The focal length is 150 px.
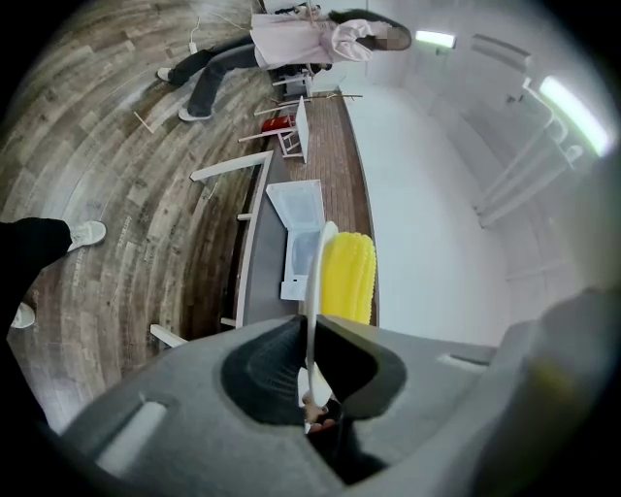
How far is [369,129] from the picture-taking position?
1.675 metres

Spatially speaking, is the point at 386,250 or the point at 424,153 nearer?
the point at 386,250

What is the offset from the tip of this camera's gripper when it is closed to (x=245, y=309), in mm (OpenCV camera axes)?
(-251, 179, 384)

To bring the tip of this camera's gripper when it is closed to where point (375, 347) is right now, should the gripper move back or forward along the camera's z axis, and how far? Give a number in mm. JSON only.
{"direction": "back", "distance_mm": 50}

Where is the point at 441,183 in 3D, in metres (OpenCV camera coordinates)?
(1.503, -0.721, 1.262)

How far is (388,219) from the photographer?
4.019 ft

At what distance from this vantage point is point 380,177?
1.386 meters

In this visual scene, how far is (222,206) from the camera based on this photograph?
1.313 metres

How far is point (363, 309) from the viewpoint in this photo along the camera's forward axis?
0.130m

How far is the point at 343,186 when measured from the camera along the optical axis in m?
1.555

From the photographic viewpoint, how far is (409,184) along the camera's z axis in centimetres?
130.8

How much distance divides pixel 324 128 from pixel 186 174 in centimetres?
211.5

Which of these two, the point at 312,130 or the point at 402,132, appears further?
the point at 312,130

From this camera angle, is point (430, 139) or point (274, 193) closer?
point (274, 193)

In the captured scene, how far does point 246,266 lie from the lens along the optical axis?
55.1cm

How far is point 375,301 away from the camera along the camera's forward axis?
45.02 inches

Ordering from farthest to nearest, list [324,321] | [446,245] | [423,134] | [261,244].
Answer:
[423,134] > [446,245] > [261,244] > [324,321]

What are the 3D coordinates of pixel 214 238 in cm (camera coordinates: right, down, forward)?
(-89.1, -7.9, 122.3)

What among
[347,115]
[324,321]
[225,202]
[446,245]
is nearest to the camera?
[324,321]

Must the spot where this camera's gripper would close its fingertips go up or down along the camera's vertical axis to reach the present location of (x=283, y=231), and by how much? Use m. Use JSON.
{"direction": "up", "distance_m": 0.148}

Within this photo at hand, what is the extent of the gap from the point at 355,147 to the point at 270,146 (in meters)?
1.334

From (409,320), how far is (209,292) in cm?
170.1

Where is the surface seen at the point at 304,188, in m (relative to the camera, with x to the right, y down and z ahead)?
(-0.027, -0.248, 0.598)

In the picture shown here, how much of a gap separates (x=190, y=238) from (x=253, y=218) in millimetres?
759

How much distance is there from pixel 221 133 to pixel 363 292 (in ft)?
6.103

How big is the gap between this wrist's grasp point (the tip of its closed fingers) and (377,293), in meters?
1.146

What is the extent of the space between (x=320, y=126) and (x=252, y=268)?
8.416ft
